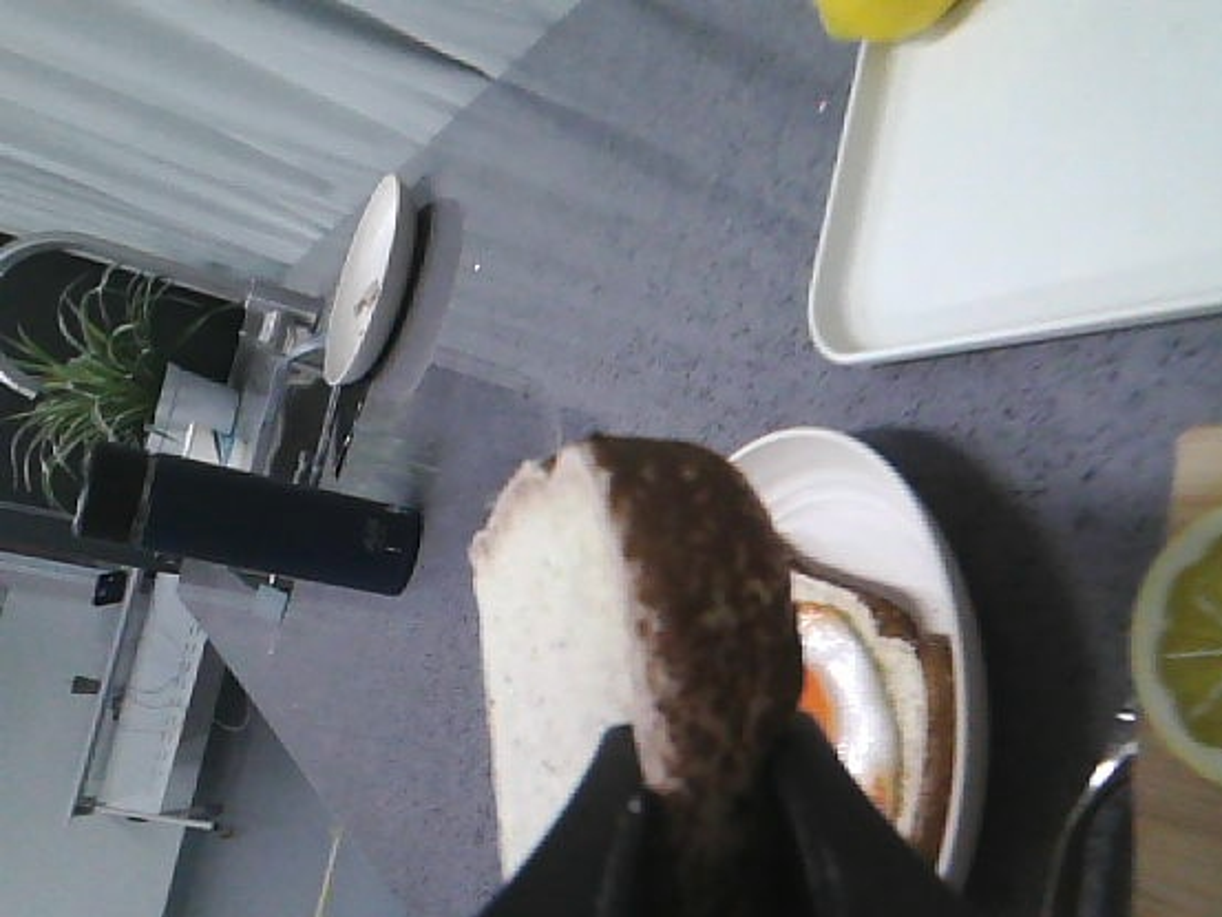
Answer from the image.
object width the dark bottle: 6.6cm.
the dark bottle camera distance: 75.1cm.
